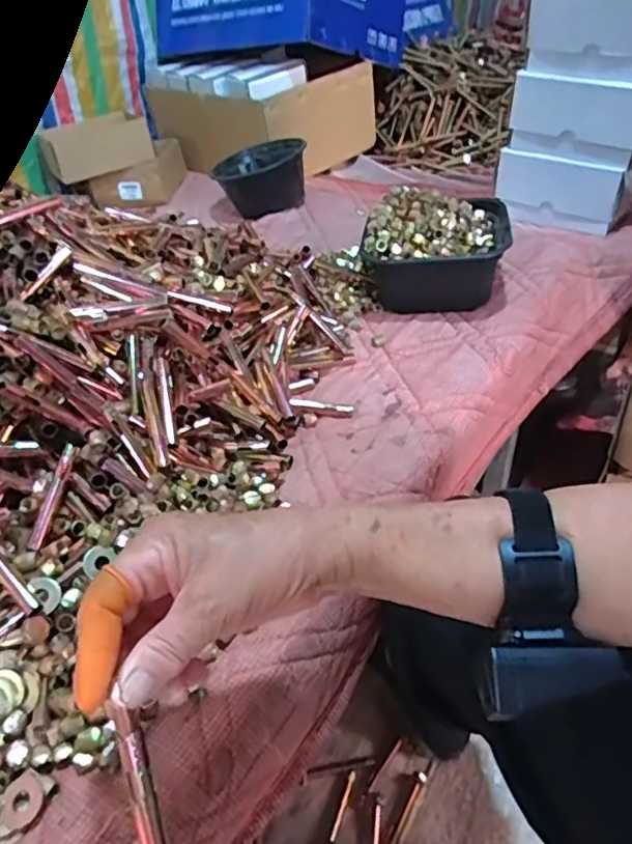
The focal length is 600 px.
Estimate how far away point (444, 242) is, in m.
0.67
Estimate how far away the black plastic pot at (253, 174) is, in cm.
98.6
